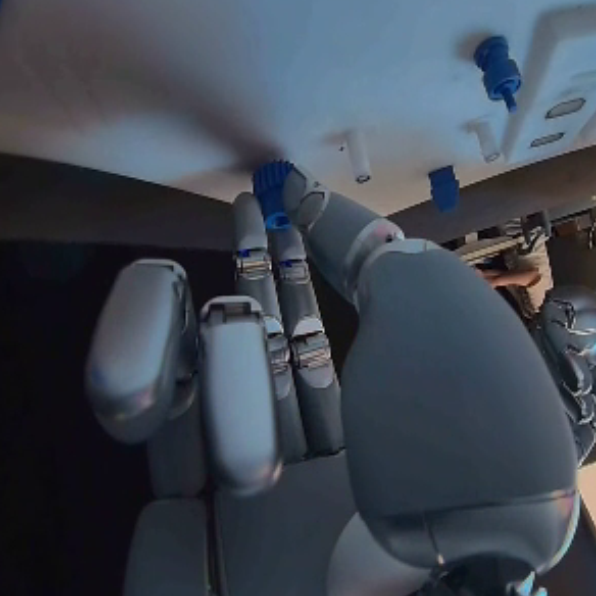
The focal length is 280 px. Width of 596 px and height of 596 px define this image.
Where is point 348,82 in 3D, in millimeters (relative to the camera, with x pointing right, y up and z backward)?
(15, 61, -85)

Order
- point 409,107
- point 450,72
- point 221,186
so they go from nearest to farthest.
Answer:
point 450,72 < point 409,107 < point 221,186

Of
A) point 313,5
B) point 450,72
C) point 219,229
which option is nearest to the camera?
point 313,5

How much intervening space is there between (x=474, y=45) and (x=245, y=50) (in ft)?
0.25

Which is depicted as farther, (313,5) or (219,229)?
(219,229)

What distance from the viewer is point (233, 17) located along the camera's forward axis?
55 mm

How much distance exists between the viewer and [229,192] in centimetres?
14.3

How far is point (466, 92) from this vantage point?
0.300 ft

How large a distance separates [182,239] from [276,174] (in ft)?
0.37

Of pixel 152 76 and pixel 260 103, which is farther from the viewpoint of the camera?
pixel 260 103

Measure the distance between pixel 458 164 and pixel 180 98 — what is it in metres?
0.17

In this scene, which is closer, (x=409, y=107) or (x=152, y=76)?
(x=152, y=76)

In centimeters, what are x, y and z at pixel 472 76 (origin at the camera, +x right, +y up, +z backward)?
(6.7, 7.3, -8.2)

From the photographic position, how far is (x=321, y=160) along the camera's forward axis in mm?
133

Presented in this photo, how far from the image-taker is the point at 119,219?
14.3 cm

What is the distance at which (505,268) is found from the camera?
4.854ft

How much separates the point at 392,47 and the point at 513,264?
6.269 ft

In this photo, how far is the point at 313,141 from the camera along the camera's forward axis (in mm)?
117

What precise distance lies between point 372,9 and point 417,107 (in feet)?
0.18

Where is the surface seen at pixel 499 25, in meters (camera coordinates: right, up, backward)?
(0.062, 0.074, -0.057)

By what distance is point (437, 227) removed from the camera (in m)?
0.38

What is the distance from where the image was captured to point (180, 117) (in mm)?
84

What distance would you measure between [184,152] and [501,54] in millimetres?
122
